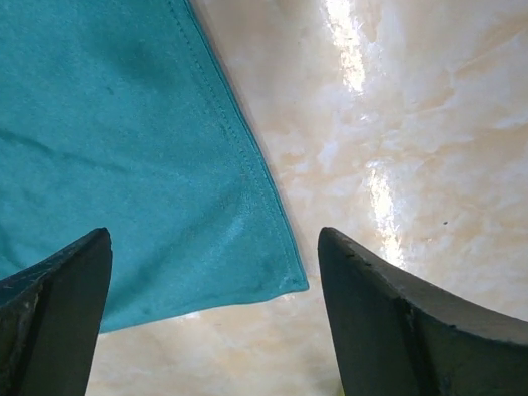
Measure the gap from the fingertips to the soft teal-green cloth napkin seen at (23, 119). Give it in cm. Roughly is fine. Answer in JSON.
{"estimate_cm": 10}

